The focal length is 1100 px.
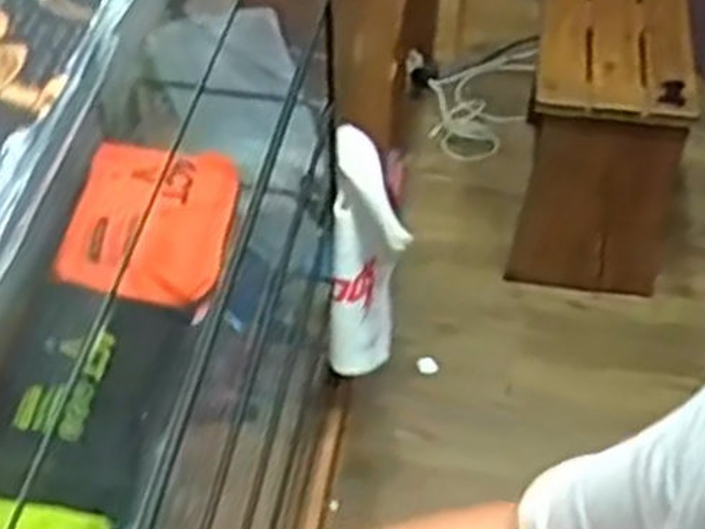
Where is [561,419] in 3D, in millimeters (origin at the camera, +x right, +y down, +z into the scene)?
(370, 275, 1952)

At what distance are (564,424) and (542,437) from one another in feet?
0.166

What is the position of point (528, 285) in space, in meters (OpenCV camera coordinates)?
(0.339, 0.040, 2.125)

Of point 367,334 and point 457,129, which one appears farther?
point 457,129

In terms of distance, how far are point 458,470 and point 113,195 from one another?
2.548ft

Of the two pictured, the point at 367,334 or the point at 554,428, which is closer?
the point at 367,334

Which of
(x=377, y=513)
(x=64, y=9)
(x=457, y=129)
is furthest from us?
(x=457, y=129)

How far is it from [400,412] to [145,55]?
756mm

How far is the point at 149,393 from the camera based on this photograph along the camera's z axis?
4.274 feet

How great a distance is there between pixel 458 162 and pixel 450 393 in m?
0.620

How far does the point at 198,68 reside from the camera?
1623mm

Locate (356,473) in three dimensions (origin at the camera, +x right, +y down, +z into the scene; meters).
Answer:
(0.006, 0.354, 1.874)

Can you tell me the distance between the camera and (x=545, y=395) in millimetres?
1964

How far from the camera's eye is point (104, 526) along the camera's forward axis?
1.158m

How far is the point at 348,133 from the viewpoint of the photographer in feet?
5.181

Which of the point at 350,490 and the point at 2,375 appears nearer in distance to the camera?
the point at 2,375

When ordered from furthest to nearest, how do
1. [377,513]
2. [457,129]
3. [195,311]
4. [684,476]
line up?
[457,129], [377,513], [195,311], [684,476]

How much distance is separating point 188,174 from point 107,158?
13.9cm

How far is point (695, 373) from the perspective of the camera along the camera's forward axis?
81.86 inches

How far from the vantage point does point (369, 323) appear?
1.726 m

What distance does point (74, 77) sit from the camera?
2.330 feet

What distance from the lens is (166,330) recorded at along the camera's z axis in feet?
4.518

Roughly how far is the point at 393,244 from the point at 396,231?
0.068 feet
